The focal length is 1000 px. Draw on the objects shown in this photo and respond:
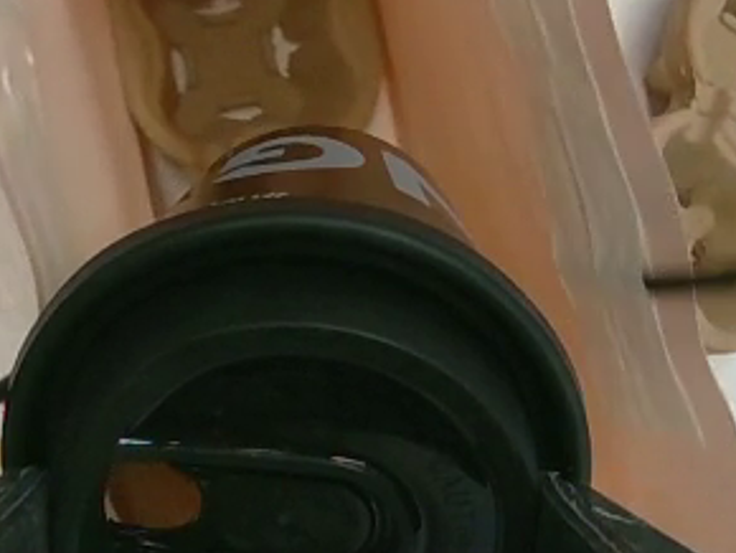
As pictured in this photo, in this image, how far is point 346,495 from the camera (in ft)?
0.447

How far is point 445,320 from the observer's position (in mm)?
136

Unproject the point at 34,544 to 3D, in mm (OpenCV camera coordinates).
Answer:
(-39, 32, 114)

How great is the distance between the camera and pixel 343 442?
0.438 feet

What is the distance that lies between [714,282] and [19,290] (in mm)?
334

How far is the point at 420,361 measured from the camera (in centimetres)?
12.7

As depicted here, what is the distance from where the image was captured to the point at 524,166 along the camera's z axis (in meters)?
0.235

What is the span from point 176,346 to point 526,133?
0.128 m

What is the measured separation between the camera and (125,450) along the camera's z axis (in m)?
0.132

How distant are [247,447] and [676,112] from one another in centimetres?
39.4

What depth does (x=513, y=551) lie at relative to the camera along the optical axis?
139 mm

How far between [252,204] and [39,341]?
35 millimetres

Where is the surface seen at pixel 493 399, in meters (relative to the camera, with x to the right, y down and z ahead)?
(0.016, 0.016, 0.132)

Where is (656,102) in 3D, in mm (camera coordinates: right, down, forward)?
(151, -91, 541)

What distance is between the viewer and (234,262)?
134 millimetres

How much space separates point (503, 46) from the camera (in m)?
0.225

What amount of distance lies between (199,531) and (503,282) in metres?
0.055
